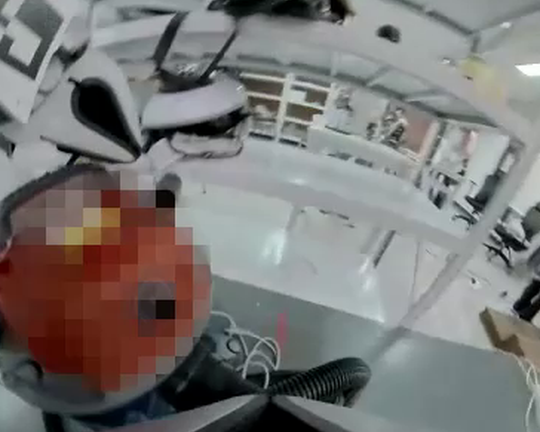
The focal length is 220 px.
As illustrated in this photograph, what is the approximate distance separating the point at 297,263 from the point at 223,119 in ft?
2.250

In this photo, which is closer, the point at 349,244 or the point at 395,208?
the point at 395,208

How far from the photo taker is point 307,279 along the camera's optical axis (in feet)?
3.132

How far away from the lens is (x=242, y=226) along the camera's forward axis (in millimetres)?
1279

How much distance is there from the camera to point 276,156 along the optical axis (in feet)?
2.816

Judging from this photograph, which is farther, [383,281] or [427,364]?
[383,281]

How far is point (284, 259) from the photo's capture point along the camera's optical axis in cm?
106.5

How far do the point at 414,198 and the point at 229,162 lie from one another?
2.160ft

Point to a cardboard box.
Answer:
(537, 345)

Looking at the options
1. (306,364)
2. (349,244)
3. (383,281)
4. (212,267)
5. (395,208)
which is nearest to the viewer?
(306,364)

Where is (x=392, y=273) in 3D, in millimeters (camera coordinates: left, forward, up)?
(-708, 1163, -301)

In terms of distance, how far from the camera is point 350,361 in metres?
0.229

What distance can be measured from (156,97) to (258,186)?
1.416ft

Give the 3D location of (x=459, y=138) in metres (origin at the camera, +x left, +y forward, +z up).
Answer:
(-2.396, 2.487, 1.155)

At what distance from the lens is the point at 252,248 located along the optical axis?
3.603ft

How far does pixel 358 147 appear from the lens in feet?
3.721

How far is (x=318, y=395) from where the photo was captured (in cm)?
17.0

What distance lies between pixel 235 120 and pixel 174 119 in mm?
247

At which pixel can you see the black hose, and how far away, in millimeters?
[316,380], 182 millimeters
